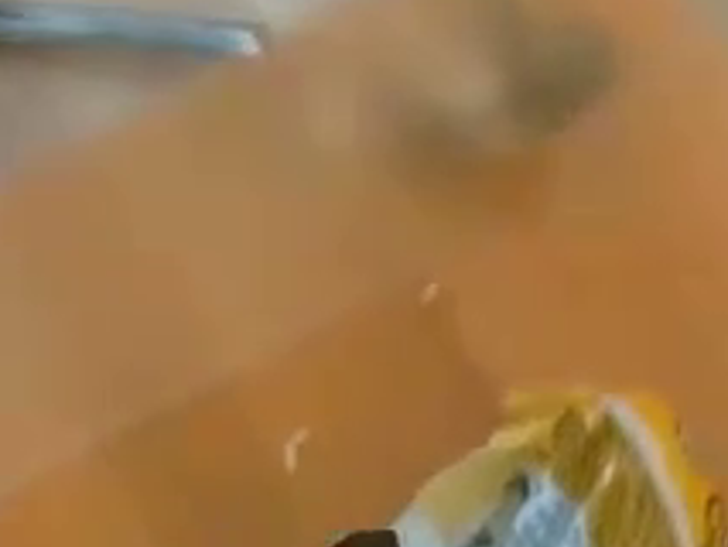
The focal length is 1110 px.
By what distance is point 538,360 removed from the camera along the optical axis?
0.209 metres

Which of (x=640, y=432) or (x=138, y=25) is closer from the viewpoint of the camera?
(x=640, y=432)

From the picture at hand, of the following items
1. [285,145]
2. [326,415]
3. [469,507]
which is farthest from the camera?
[326,415]

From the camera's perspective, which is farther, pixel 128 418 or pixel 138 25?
pixel 138 25

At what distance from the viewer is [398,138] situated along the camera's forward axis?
0.674 feet

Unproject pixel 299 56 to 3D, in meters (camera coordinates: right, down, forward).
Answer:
(-0.009, -0.032, 0.179)

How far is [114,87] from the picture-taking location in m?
0.263

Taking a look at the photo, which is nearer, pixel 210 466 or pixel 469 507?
pixel 469 507

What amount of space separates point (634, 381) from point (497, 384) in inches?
1.01

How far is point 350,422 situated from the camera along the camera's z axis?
0.703 ft

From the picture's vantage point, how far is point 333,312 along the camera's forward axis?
225 millimetres

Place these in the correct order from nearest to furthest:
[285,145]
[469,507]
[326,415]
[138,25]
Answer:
[469,507] → [285,145] → [326,415] → [138,25]

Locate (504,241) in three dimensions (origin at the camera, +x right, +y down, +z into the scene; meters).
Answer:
(0.028, -0.006, 0.221)

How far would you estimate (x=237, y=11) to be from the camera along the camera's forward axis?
263mm

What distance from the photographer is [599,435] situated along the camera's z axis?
0.535 ft

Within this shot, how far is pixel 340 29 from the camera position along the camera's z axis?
0.176 metres

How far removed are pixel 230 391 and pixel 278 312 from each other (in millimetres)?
18

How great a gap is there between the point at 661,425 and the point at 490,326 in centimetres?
5.4

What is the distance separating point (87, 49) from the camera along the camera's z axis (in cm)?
26.9

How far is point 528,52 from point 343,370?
0.227 feet

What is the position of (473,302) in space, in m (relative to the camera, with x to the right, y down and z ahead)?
(0.022, 0.006, 0.217)

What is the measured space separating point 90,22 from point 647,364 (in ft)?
0.483

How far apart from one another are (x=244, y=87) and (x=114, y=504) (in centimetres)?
8.8
